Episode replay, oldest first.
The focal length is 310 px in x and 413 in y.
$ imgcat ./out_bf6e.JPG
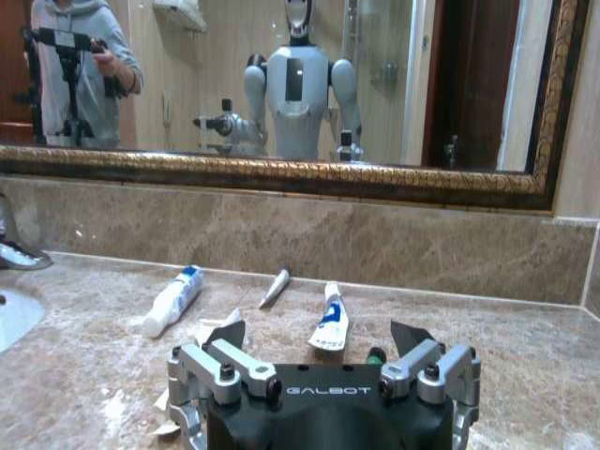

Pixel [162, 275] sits 60.6 cm from the camera.
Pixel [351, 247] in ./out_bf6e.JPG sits 59.5 cm from the camera.
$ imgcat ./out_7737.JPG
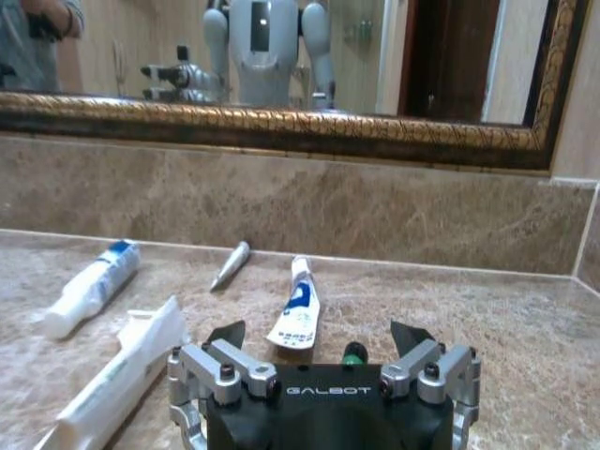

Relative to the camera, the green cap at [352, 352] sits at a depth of 29.0 cm.
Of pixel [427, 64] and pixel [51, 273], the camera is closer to pixel [51, 273].
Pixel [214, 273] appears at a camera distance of 45.5 cm.
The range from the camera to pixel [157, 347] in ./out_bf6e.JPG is 41.3 cm.
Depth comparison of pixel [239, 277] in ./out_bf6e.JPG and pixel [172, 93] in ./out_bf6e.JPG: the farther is pixel [172, 93] in ./out_bf6e.JPG.
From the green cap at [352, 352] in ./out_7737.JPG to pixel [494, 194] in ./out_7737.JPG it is 34.9 cm.
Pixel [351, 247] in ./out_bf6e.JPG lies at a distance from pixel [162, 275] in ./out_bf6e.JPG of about 37.6 cm.
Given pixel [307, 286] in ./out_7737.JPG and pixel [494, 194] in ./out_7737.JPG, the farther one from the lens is pixel [494, 194] in ./out_7737.JPG.
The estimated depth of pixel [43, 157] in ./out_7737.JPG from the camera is 50.1 cm.
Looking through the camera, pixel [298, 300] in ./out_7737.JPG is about 38.0 cm away.
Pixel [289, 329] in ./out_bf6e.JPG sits 46.6 cm from the camera.
